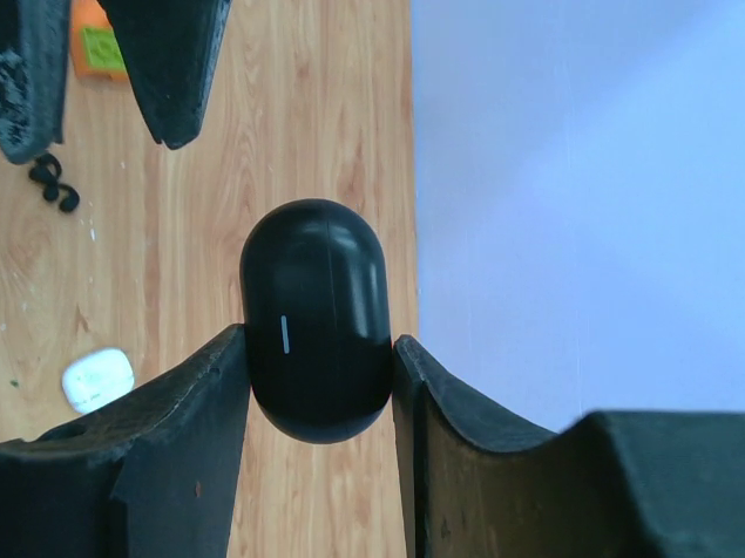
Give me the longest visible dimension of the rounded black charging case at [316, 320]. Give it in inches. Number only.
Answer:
2.5
